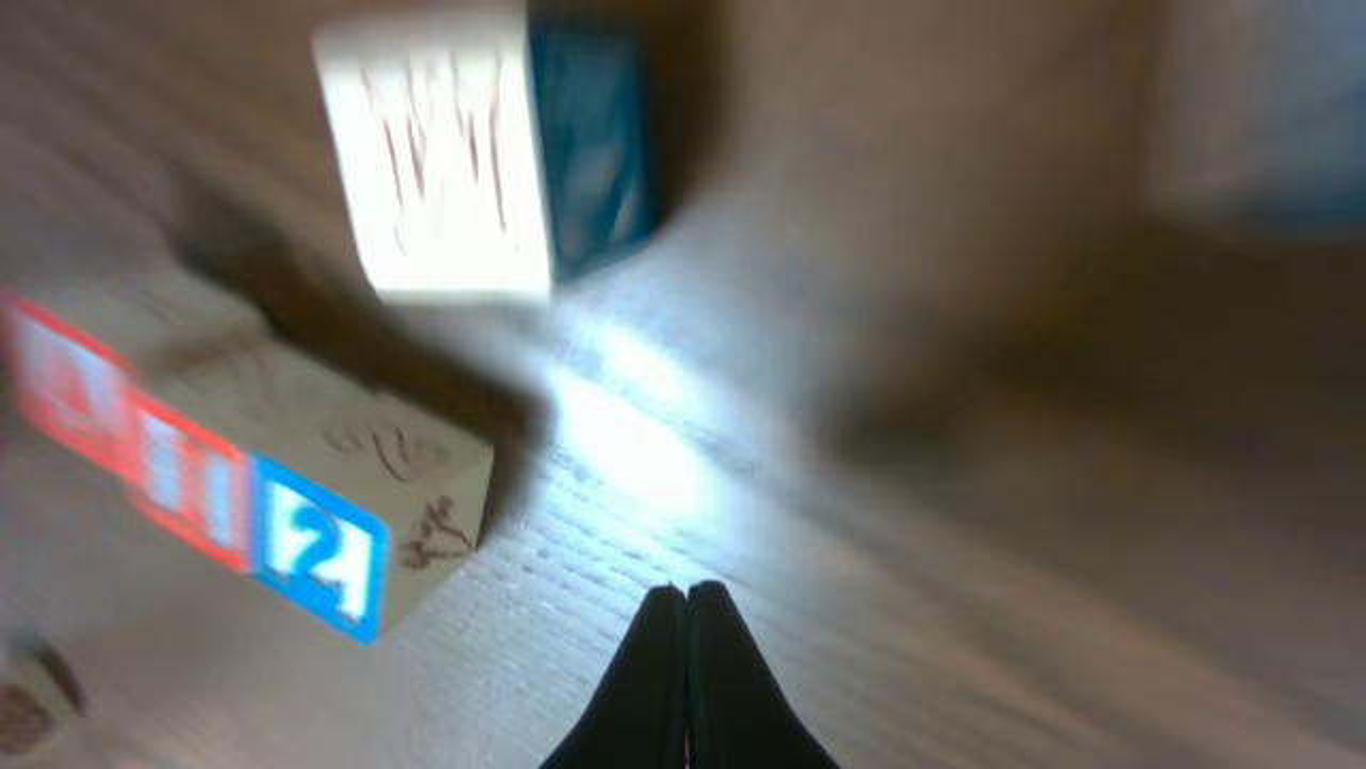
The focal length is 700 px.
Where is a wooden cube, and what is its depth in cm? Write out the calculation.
Pixel: (372, 490)
Endpoints: (312, 611), (413, 408)
Span in the image = √((413 - 312)² + (611 - 408)²) = 227 px
True span ≈ 4.1 cm
Depth = focal length × true span / span in the image = 700 × 4.1 / 227 = 12.6 cm
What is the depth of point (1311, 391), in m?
0.09
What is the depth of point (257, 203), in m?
0.14
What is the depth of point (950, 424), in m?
0.10
